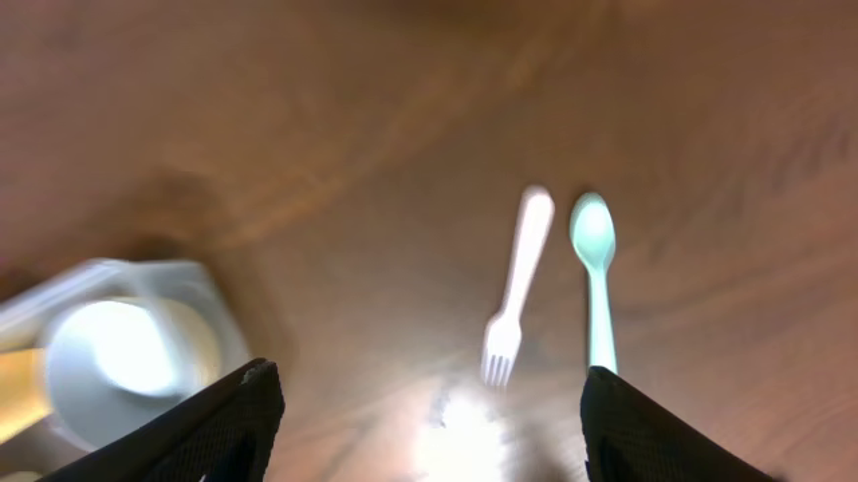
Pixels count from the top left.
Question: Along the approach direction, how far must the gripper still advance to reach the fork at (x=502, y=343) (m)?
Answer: Approximately 0.220 m.

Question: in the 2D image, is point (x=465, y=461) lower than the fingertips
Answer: Yes.

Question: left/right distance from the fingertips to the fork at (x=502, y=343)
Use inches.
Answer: Approximately 2.4 in to the right.

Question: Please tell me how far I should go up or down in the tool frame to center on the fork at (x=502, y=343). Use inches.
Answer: It's 6.2 in down.

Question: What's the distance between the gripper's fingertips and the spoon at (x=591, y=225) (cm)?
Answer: About 28.7 cm from the spoon at (x=591, y=225).

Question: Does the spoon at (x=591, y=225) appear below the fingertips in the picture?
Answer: No.

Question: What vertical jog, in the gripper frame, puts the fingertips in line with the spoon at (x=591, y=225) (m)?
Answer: Go 0.062 m down.

